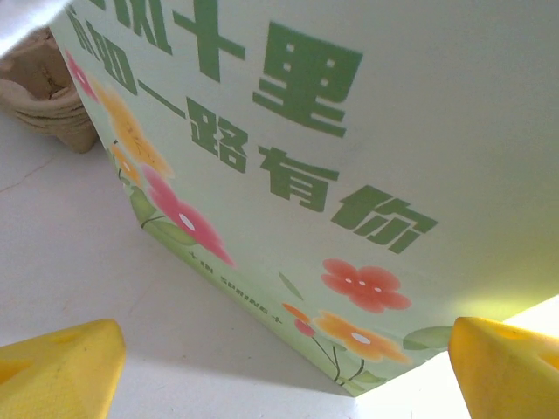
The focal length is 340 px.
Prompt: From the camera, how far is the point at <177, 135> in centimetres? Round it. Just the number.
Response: 11

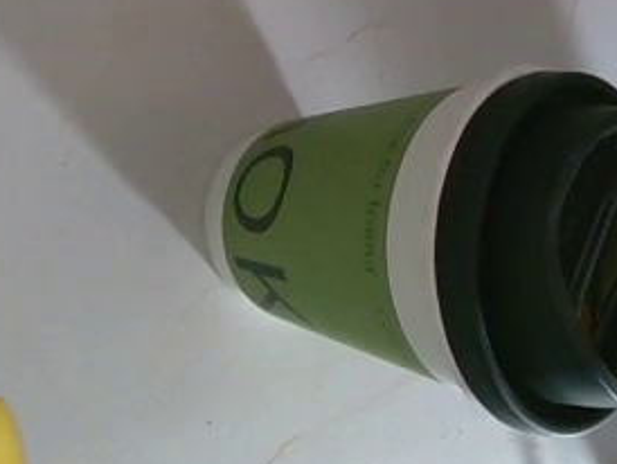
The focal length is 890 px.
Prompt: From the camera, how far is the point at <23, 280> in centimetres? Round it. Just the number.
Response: 25

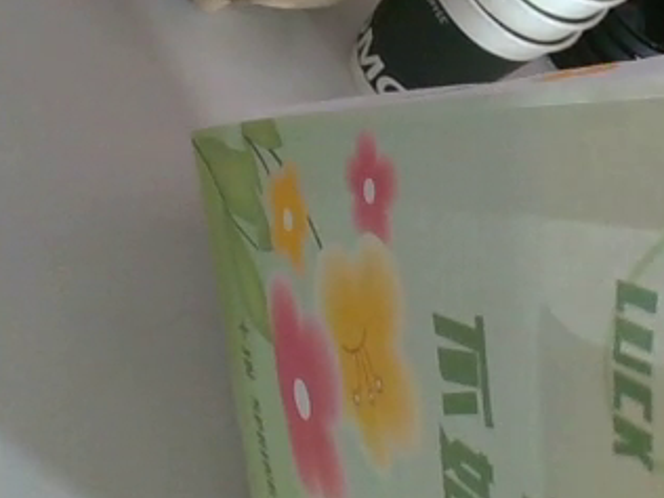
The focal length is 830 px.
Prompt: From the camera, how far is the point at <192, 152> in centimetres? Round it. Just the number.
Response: 40

